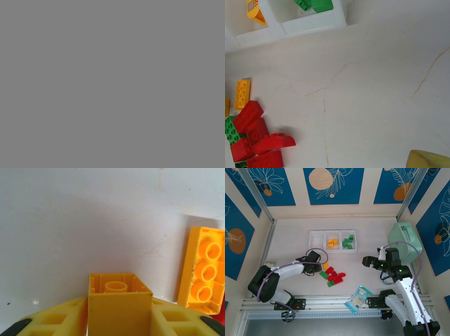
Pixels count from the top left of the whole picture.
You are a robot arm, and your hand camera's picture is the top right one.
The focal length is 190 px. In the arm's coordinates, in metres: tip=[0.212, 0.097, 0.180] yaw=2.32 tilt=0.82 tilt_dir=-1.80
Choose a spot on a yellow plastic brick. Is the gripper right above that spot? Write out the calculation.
Yellow plastic brick: at (252, 4)
Going straight down, the gripper lands at: (382, 140)
Error right in the image ≈ -0.227 m
Error up in the image ≈ 0.259 m
Image right, in the arm's axes = (cos(yaw), sin(yaw)) = (cos(2.32), sin(2.32)) = (-0.681, 0.732)
Image up, in the arm's axes = (-sin(yaw), cos(yaw)) = (-0.732, -0.681)
Move = error right × image right + error up × image up = -0.227 × (-0.681, 0.732) + 0.259 × (-0.732, -0.681) = (-0.035, -0.343) m
Target = tip + move = (0.212, 0.097) + (-0.035, -0.343) = (0.177, -0.246) m
Length of the move = √((-0.035)² + (-0.343)²) = 0.345 m
Lined up (within 0.02 m)? 0.345 ≥ 0.02, so no
